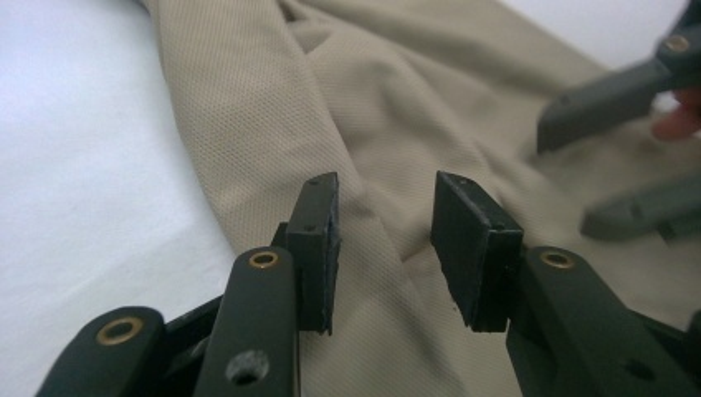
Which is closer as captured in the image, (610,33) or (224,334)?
(224,334)

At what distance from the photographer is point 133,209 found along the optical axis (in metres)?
0.106

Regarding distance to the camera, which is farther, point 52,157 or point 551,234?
point 551,234

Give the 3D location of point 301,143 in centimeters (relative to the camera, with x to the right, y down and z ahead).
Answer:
(-1.4, -1.6, 10.5)

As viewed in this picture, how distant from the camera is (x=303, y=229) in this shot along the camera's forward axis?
7.2cm

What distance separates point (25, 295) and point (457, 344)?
0.383 feet

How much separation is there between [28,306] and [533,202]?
16.4cm

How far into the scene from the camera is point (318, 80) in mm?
129

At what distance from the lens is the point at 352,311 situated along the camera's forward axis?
0.097 meters

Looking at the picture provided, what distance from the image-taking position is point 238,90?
4.16 inches

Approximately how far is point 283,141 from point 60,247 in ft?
0.223

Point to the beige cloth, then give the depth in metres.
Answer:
(397, 100), 0.138 metres

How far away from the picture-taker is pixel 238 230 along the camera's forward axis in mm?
96

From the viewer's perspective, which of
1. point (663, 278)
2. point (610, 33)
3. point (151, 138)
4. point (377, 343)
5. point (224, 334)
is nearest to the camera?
point (224, 334)

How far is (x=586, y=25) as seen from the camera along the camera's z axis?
0.203 meters

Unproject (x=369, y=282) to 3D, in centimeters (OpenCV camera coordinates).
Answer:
(0.5, 2.3, 10.0)

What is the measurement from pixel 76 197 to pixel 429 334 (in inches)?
4.26

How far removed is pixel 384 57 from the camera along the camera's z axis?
14.1 centimetres
